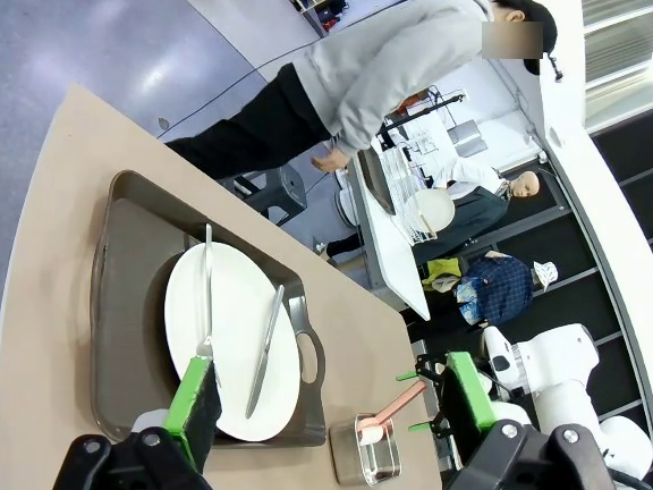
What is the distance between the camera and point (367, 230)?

57.1 in

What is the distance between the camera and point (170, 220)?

19.0 in

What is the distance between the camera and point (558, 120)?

152.4 in

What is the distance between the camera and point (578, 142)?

158.2 in

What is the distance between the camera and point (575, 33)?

111.7 in

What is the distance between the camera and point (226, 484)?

15.6 in

